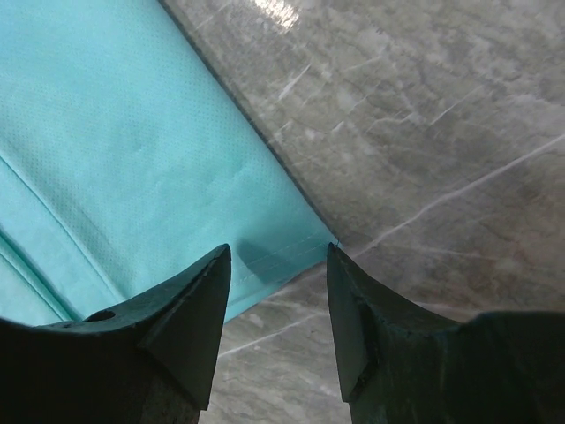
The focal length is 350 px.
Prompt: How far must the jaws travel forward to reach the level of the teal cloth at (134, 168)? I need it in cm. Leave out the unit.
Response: 3.2

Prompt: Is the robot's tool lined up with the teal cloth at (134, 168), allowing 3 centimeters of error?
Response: no

